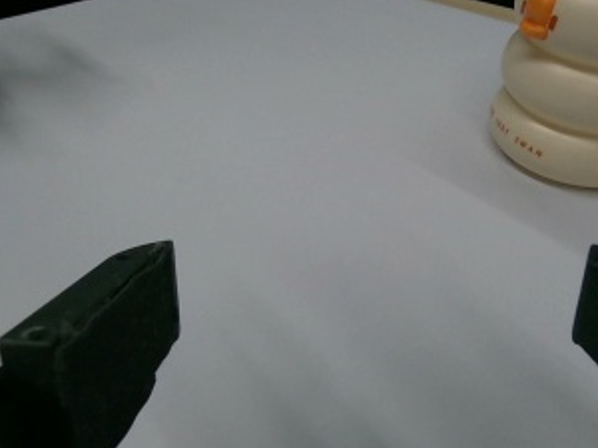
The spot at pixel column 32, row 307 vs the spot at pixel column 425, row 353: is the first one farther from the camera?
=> yes
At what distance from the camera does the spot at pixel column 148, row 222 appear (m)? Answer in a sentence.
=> I'd estimate 0.239 m.
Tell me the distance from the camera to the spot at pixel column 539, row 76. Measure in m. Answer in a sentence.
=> I'd say 0.202 m.
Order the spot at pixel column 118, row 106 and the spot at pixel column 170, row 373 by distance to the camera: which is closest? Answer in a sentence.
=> That would be the spot at pixel column 170, row 373.
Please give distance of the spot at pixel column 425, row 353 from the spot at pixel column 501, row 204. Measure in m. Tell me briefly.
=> Roughly 0.100 m in a straight line.
